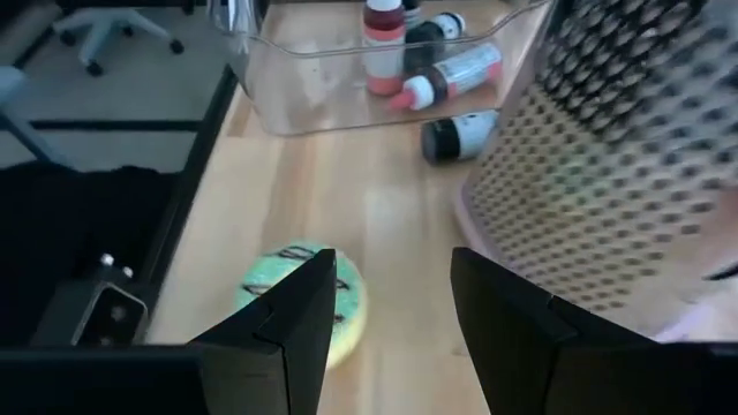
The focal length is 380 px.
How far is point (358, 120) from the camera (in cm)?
33.2
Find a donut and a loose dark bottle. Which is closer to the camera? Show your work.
Donut: at (266, 273), depth ≈ 23.0 cm
Loose dark bottle: at (454, 131), depth ≈ 29.2 cm
Compare the depths: 23.0 < 29.2
Closer to the camera: donut
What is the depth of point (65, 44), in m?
1.981
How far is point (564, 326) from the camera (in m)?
0.062
